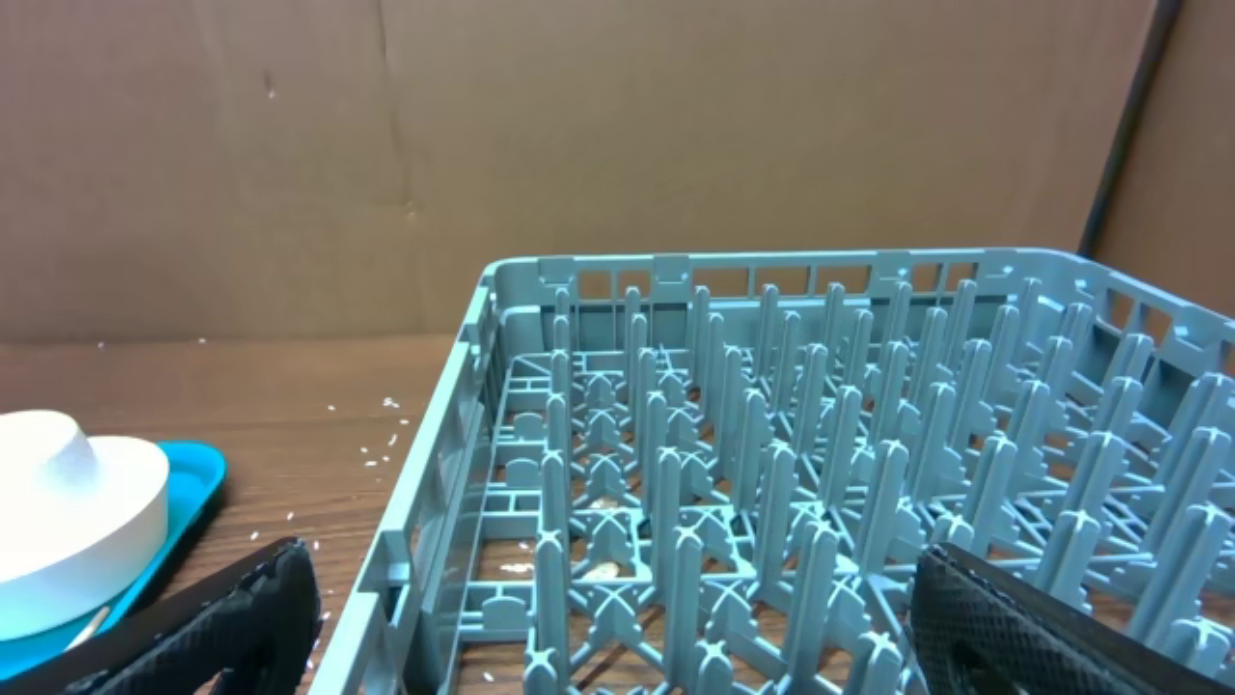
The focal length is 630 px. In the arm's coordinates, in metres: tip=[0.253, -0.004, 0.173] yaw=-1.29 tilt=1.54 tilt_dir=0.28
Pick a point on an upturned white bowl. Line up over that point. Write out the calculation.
Upturned white bowl: pixel (70, 520)
Where the gripper would land: below the picture
Error right in the picture ≈ -0.257 m
Error up in the picture ≈ 0.155 m
Picture right, in the arm's axes = (cos(yaw), sin(yaw)) = (cos(-1.29), sin(-1.29)) = (0.277, -0.961)
Picture up, in the arm's axes = (-sin(yaw), cos(yaw)) = (0.961, 0.277)
Move = error right × picture right + error up × picture up = -0.257 × (0.277, -0.961) + 0.155 × (0.961, 0.277) = (0.078, 0.290) m
Goal = tip + move = (0.253, -0.004) + (0.078, 0.290) = (0.331, 0.286) m
Distance to move = √(0.078² + 0.290²) = 0.300 m
Lined up before moving (within 0.02 m)? 0.300 ≥ 0.02, so no
